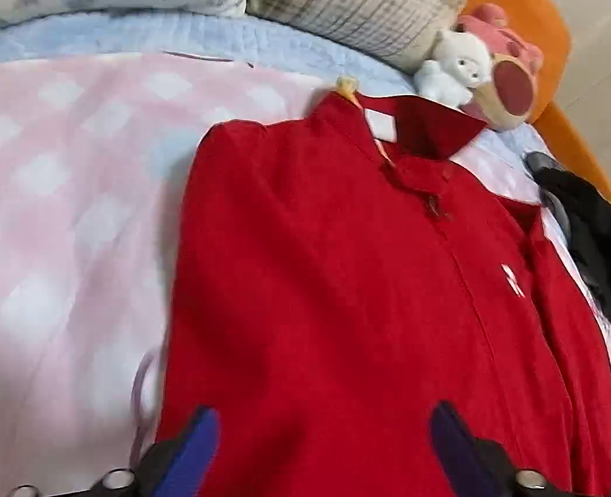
Looking at the spot at pixel (x=285, y=51) and the spot at pixel (x=515, y=77), the one further back is the spot at pixel (x=515, y=77).
Of the spot at pixel (x=361, y=89) and the spot at pixel (x=272, y=382), the one with the larger depth is the spot at pixel (x=361, y=89).
The distance of the spot at pixel (x=41, y=287) from the spot at pixel (x=285, y=51) is about 40 cm.
The camera is separated from the spot at pixel (x=41, y=287) by 16 cm.
Checking the spot at pixel (x=288, y=443) against the spot at pixel (x=342, y=48), the farther from the camera turns out to be the spot at pixel (x=342, y=48).
Taking depth into account, the spot at pixel (x=361, y=89) and the spot at pixel (x=515, y=77) are 42 cm apart.
